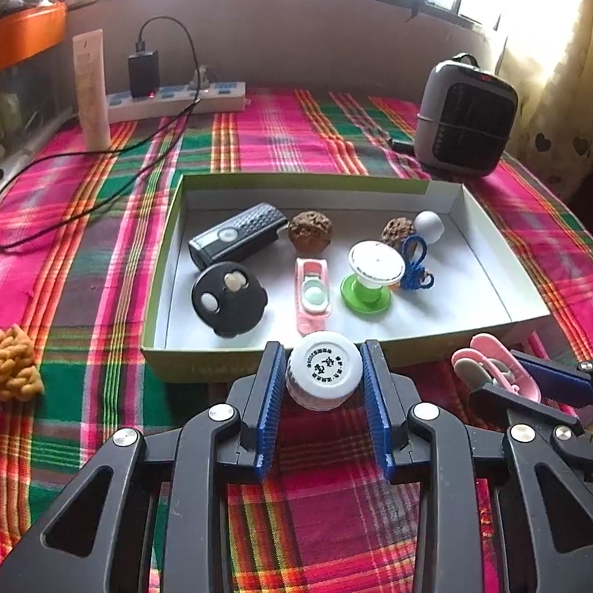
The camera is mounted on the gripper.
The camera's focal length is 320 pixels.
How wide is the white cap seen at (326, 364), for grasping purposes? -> About 1.0 in.
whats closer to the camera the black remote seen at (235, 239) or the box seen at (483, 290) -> The black remote.
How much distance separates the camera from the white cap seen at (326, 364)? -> About 4.3 in.
